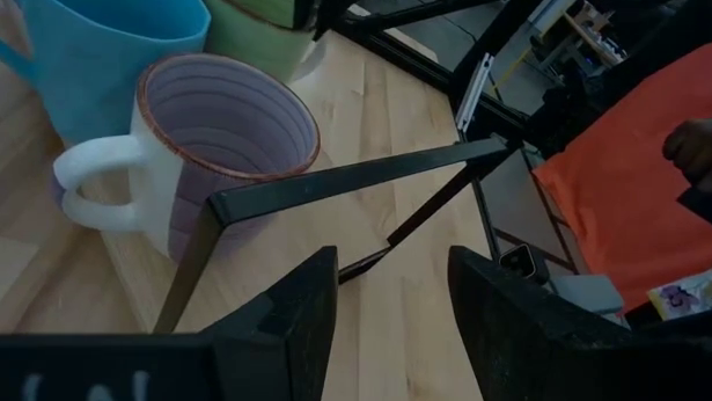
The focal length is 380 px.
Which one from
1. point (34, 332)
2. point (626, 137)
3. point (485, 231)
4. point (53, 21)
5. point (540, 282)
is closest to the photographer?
point (53, 21)

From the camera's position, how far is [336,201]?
1.069 ft

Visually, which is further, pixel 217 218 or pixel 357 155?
pixel 357 155

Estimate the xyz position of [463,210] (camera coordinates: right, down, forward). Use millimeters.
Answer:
(149, 14, 518)

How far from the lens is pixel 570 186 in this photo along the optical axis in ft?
9.63

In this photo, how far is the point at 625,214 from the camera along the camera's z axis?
99.41 inches

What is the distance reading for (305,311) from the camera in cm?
6.9

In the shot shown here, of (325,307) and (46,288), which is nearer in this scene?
(325,307)

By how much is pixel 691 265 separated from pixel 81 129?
2.92 metres

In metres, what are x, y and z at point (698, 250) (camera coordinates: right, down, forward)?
(2.012, 0.296, 2.138)

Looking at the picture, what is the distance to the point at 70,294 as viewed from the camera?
0.22 m

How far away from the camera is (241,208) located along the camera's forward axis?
11.0 cm

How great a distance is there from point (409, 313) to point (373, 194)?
144 mm

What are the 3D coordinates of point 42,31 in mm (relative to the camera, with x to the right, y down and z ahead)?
(-154, -83, 185)

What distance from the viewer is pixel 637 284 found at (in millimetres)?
2375

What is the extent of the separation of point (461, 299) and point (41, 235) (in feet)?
0.85

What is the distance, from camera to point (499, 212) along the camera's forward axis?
2.44 meters

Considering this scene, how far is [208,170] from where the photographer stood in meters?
0.15

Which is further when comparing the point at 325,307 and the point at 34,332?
the point at 34,332

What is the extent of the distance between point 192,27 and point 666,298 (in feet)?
9.51

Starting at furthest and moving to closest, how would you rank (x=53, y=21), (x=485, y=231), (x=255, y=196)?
1. (x=485, y=231)
2. (x=53, y=21)
3. (x=255, y=196)

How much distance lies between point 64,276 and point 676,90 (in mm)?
3250

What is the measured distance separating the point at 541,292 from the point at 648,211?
2.99 m
